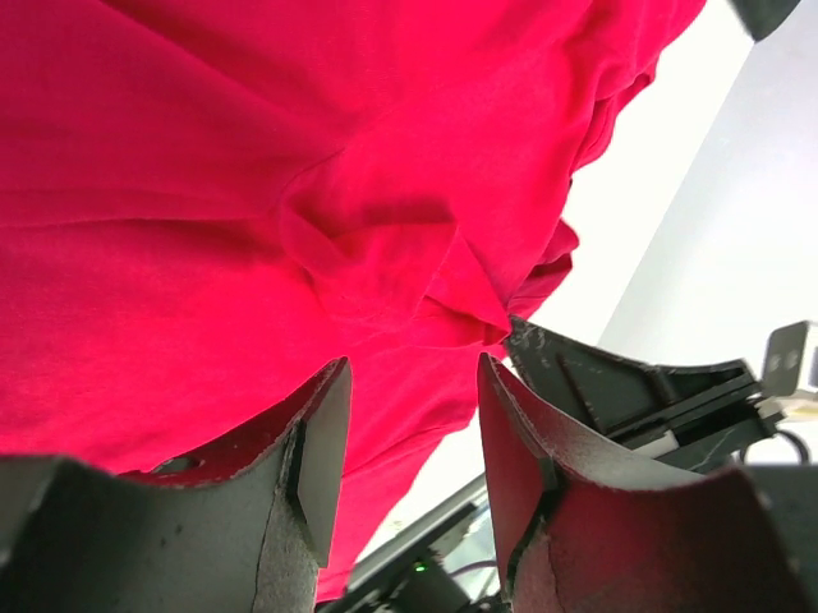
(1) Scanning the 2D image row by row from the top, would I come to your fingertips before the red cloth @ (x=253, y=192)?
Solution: No
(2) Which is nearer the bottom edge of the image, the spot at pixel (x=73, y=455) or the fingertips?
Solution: The spot at pixel (x=73, y=455)
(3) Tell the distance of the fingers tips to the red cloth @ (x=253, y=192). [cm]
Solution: Around 6.9 centimetres
